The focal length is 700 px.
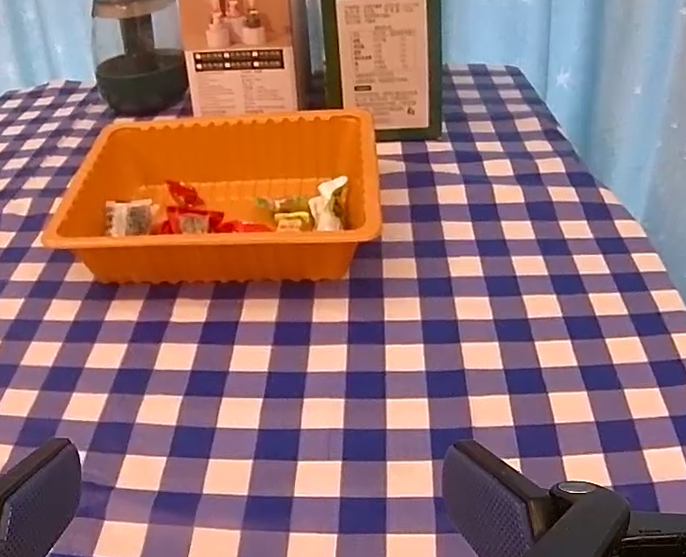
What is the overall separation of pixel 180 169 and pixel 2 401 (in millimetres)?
321

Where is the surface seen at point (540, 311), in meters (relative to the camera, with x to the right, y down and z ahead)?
(0.157, 0.025, 0.547)

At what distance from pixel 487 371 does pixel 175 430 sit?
0.725 feet

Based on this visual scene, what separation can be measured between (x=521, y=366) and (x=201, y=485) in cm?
23.8

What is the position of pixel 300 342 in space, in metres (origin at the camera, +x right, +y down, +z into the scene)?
(-0.032, 0.048, 0.530)

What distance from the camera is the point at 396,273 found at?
0.596 meters

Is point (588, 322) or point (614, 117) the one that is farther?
point (614, 117)

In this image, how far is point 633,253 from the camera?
606 millimetres

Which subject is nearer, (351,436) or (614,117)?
(351,436)

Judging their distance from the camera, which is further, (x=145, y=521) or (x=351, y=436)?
(x=351, y=436)

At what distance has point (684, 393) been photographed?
1.524 feet

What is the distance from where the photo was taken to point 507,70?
986 millimetres

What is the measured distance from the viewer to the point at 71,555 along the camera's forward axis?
37.4 centimetres

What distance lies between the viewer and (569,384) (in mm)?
481

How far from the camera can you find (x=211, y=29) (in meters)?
0.796

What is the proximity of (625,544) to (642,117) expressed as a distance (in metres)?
1.067

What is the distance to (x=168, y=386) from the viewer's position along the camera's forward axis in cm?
49.3

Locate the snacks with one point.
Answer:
(193, 223)
